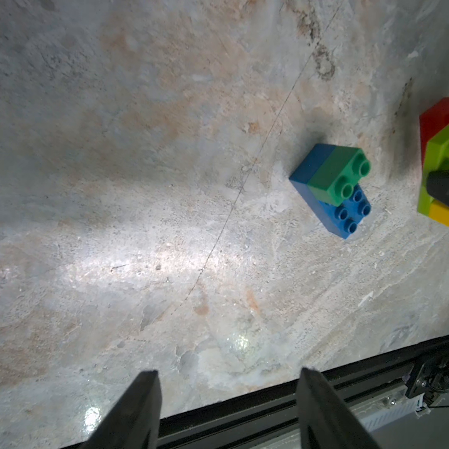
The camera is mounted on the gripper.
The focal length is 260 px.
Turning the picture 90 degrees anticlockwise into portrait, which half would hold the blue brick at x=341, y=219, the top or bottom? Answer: top
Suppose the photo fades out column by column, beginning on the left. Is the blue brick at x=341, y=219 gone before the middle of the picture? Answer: no
